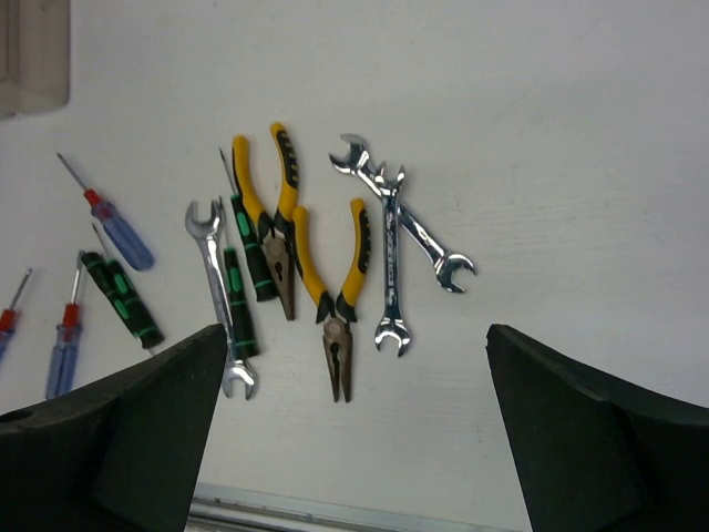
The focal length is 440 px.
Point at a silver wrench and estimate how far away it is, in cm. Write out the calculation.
Pixel: (392, 326)
Edge pixels: (391, 181), (392, 336)
Size in the image = √((392 − 391)² + (336 − 181)²) = 155 px
Real size ≈ 12.1 cm
Distance = focal length × real size / size in the image = 440 × 12.1 / 155 = 34.3 cm
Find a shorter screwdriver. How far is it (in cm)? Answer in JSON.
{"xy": [136, 254], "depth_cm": 41.2}
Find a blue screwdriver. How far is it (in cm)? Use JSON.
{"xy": [64, 354], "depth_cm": 43.8}
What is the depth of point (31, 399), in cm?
46.5
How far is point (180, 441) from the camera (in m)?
0.111
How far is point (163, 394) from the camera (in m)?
0.102
